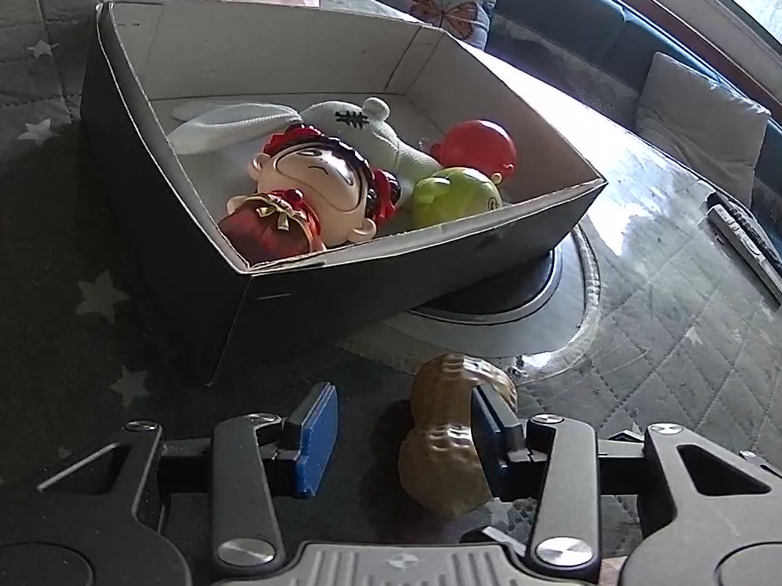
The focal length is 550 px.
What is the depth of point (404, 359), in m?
0.264
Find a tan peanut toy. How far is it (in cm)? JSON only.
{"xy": [440, 471], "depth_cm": 19.2}
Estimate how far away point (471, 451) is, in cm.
19.5
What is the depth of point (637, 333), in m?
0.371
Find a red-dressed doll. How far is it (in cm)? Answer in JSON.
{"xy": [318, 196], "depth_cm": 23.8}
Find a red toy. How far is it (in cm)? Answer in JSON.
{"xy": [477, 144], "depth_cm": 33.0}
